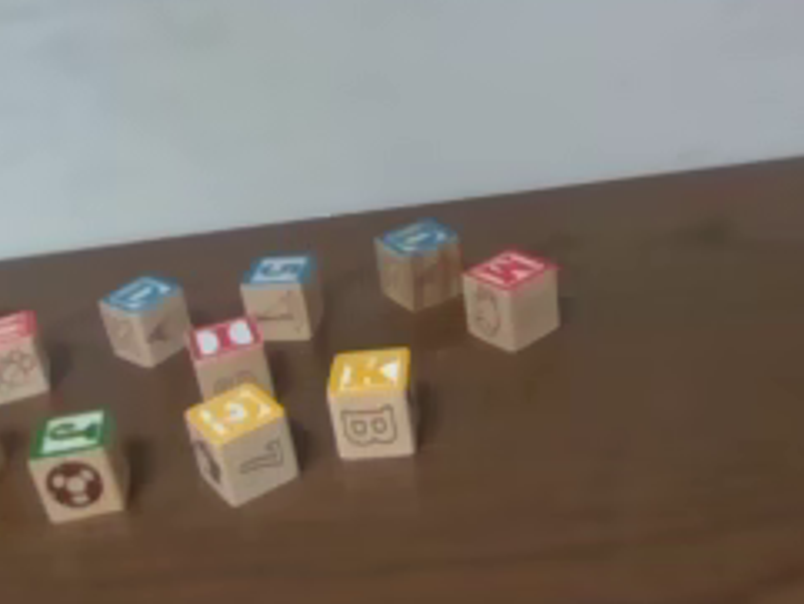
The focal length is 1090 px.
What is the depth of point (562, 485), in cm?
38.7
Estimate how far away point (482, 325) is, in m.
0.477
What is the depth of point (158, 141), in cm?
60.8
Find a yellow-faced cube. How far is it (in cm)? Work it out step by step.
Pixel: (371, 375)
Edges: (367, 350), (376, 453)
Size in the image = sqrt((376 - 367)^2 + (453 - 350)^2) = 103 px
Physical size: about 4.0 cm
Distance = focal length * physical size / size in the image = 1090 * 4.0 / 103 = 42.3 cm
